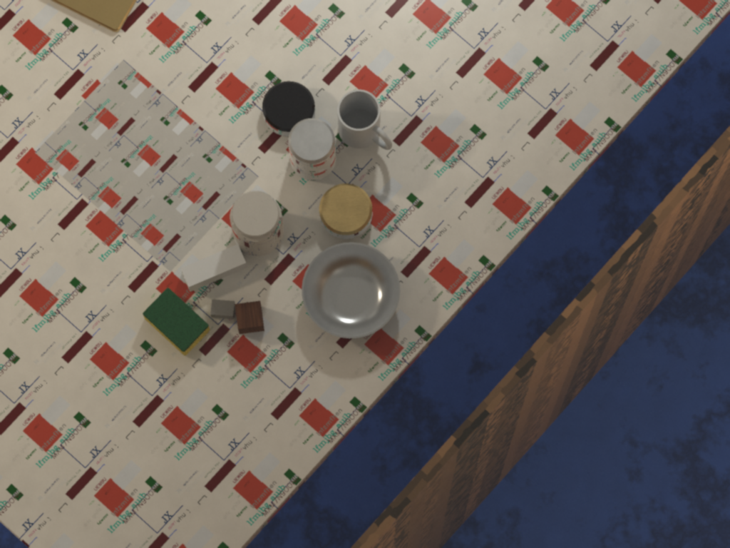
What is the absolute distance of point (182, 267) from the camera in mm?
4172

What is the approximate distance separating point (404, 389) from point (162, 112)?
0.946 metres

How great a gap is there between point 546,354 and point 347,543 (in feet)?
3.902

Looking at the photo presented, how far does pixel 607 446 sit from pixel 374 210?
0.946 metres

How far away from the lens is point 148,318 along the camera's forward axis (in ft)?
13.500

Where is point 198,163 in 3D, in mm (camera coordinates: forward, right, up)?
(4211, -268, 178)

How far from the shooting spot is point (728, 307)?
16.318 feet

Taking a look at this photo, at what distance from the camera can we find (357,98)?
416.6 centimetres

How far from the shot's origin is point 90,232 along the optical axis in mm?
4186

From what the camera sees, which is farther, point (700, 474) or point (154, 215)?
point (700, 474)

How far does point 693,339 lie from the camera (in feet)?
16.273

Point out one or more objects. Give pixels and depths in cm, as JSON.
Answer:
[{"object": "can", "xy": [287, 106], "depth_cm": 419.6}, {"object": "bowl", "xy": [351, 290], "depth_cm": 415.9}]

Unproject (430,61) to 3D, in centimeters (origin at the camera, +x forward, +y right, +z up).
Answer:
(424.9, 10.6, 34.5)

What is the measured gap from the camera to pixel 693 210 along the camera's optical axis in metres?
4.093

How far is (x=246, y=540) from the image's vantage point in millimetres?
4073

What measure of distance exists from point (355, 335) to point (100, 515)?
0.489m

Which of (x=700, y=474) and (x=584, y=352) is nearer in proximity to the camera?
(x=584, y=352)
